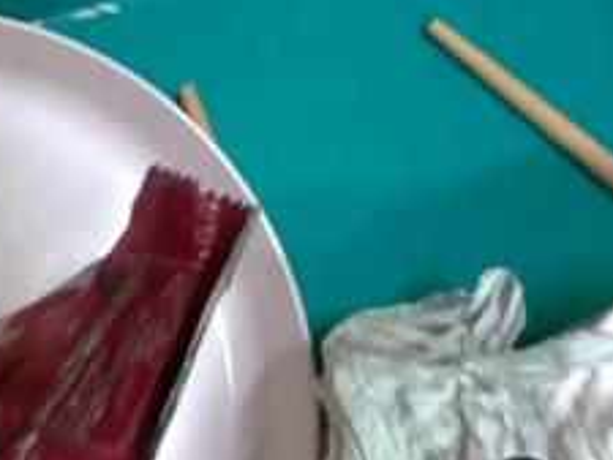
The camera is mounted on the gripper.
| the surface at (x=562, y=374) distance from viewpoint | 19.6 centimetres |
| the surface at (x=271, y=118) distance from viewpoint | 24.1 centimetres |
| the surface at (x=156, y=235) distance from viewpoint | 13.8 centimetres |
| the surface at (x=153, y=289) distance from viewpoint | 13.8 centimetres |
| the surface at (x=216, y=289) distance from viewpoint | 14.4 centimetres |
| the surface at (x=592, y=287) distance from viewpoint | 25.9 centimetres |
